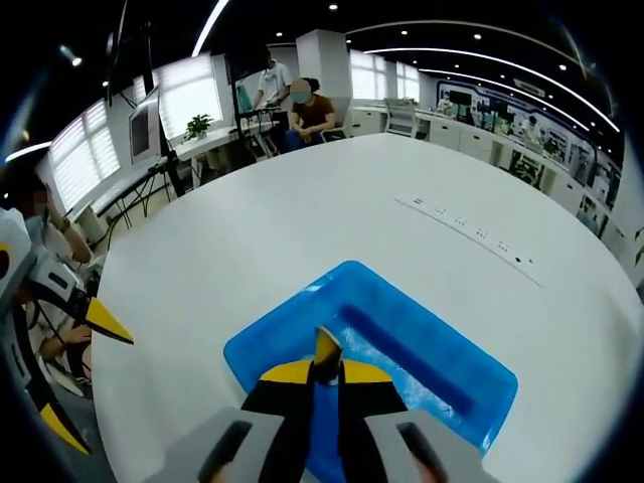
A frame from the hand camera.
Operator: Please estimate how far pixel [158, 182] lies from pixel [356, 201]. Measure in centimeters.
Robot: 397.4 cm
Operator: Can you measure pixel [387, 84] to pixel [365, 358]? Measure in centimeters.
Robot: 528.3 cm
Operator: How far off is pixel [356, 201] from whoever took this picture? Measure in centimeters.
Robot: 35.0 cm
